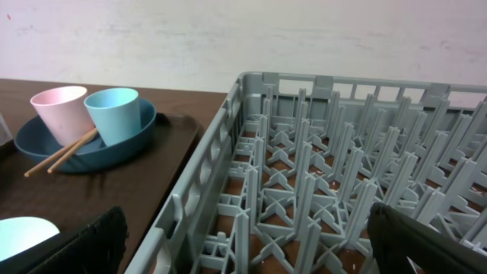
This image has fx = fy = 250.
* **axial distance tip to the grey rack at 322,153 (m):** 0.274
* **the light blue cup at 110,119 lateral side vs the fingertips:** left
* **the pinkish-white cup at 51,102 L-R distance from jaws (m; positive means right):** -0.302
* **the blue plate at 97,156 depth along approach from the gripper tips (m):** 0.220
* **left or right from the jaws to the grey rack at 322,153:** right
* **fingertip plane to the pinkish-white cup at 51,102 (m):** 0.299
